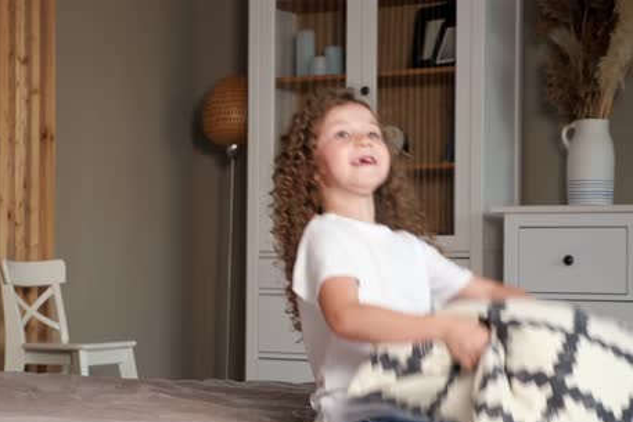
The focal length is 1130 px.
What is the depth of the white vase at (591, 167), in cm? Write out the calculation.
Edges: (585, 118), (593, 205)
Physical size ≈ 28.0 cm
Size in pixels = √((593 − 585)² + (205 − 118)²) = 87 px
Depth = focal length × physical size ÷ size in pixels = 1130 × 28.0 ÷ 87 = 363.7 cm
